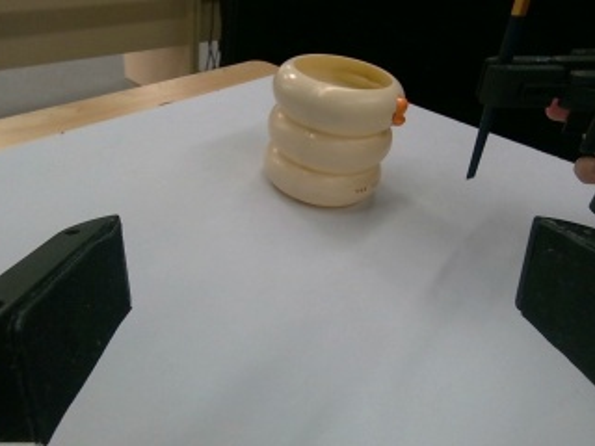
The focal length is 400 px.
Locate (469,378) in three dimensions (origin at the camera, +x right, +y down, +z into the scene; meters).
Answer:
(0.096, 0.087, 0.229)

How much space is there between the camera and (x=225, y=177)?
13.59 inches

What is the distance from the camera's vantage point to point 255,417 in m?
0.190

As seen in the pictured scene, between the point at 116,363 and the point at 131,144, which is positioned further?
the point at 131,144

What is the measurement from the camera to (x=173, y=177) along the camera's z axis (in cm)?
33.3

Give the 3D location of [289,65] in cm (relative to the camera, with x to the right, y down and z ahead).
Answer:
(-0.6, -11.8, 30.1)

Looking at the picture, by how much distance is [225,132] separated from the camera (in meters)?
0.408

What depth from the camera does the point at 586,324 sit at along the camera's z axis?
0.079 meters

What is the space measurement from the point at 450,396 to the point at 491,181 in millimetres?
263

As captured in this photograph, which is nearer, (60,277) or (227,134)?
(60,277)

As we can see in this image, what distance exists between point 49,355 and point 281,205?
26.7cm

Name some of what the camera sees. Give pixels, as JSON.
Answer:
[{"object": "pencil", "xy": [478, 144]}]

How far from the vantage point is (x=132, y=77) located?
2121mm

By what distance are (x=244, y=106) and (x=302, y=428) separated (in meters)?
0.369

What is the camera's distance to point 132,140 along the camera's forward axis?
0.369 m

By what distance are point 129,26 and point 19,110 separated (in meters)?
0.671

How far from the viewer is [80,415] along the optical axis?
0.176m

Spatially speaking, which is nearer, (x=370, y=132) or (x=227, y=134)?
(x=370, y=132)
